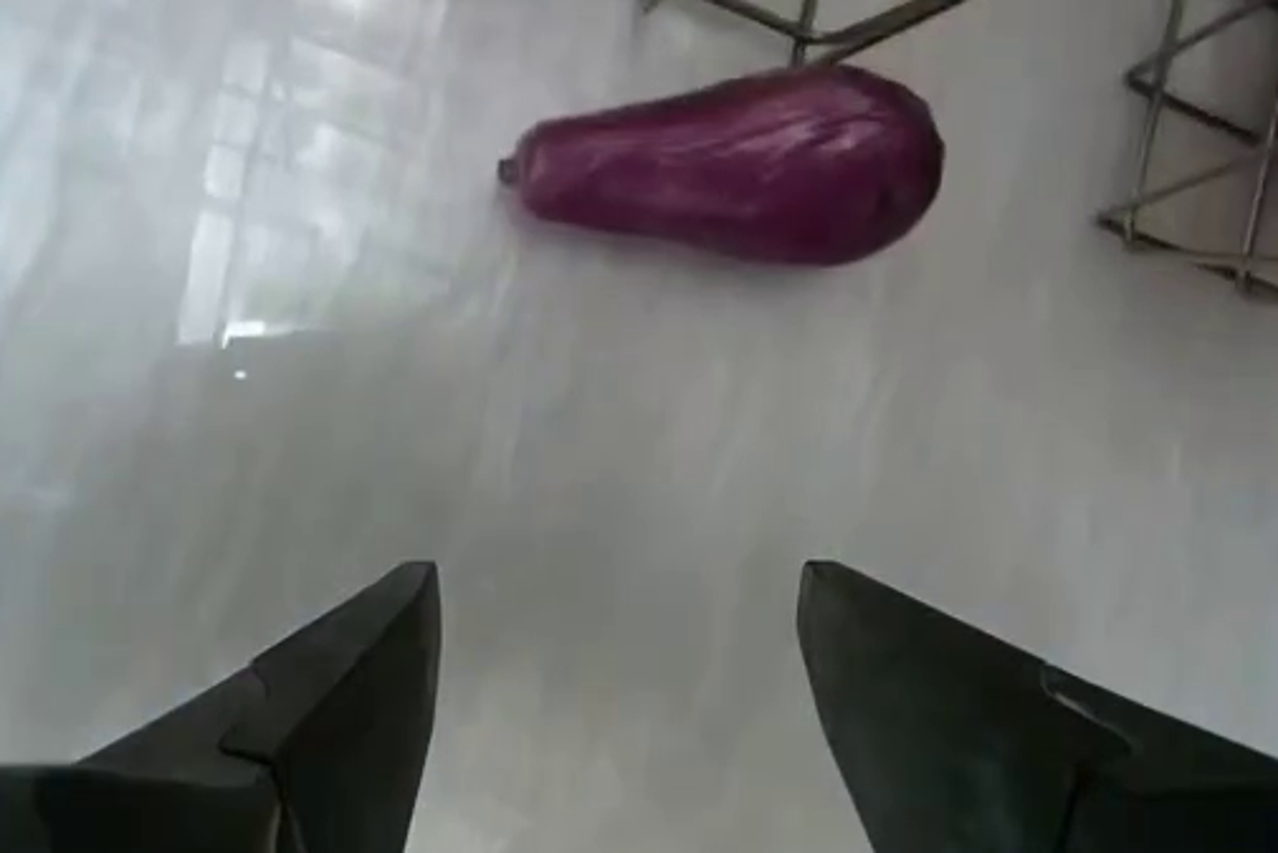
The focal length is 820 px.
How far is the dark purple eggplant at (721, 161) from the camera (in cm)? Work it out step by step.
True size ≈ 2.1 cm
Endpoints: (721, 84), (721, 251)
Apparent size = 251 - 84 = 167 px
Distance from the camera = focal length × true size / apparent size = 820 × 2.1 / 167 = 10.3 cm
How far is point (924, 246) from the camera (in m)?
0.131
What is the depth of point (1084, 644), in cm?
14.9
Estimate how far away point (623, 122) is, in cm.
10.5
